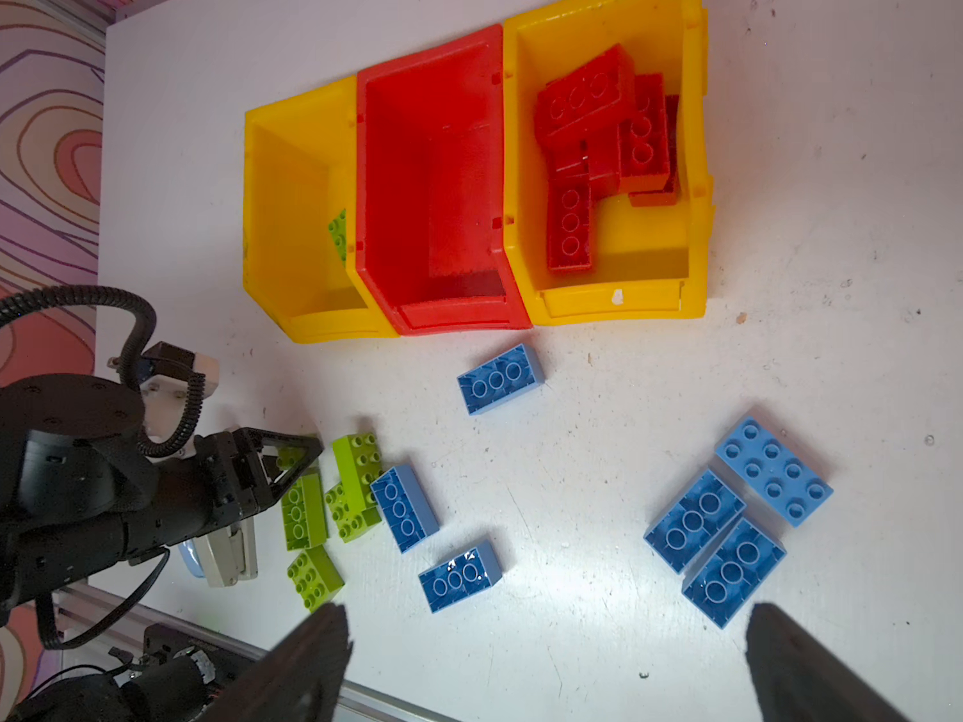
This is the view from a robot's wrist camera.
**Question:** Tallying items from right to left across the image, does the green brick at (303, 497) get tallied before the blue brick at (790, 486)?
**Answer:** no

**Question:** Which statement about distance from the camera is false: the green brick at (303, 497) is nearer or the blue brick at (790, 486) is nearer?
**Answer:** the green brick is nearer

**Question:** If the arm drove the camera straight at either of the blue brick at (790, 486) or the green brick at (303, 497) at the same speed, which would leave more time to stop before impact?
**Answer:** the green brick

**Question:** If a robot mixed up left and right and fetched what it thought was the right one of the blue brick at (790, 486) and the green brick at (303, 497) in this image, which would it bring, the blue brick at (790, 486) or the green brick at (303, 497)?
**Answer:** the green brick

